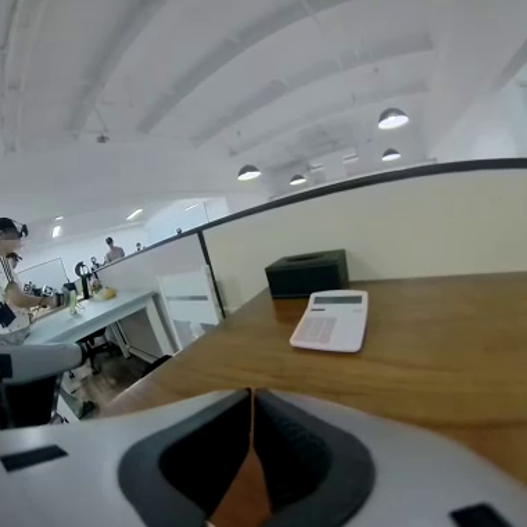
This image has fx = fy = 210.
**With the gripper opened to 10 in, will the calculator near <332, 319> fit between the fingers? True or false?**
true

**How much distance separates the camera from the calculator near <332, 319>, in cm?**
approximately 36.3 cm

